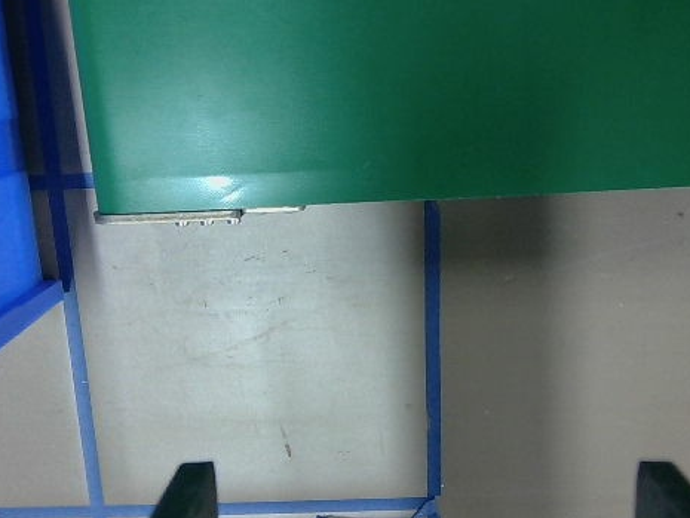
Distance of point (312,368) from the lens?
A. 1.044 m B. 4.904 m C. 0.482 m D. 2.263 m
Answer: C
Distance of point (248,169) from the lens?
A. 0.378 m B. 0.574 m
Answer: A
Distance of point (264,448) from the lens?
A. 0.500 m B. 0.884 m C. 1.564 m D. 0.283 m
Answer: A
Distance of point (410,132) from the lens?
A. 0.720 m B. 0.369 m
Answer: B
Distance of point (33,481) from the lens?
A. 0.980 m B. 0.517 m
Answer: B
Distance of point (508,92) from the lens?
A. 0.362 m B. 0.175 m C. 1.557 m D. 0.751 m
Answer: A
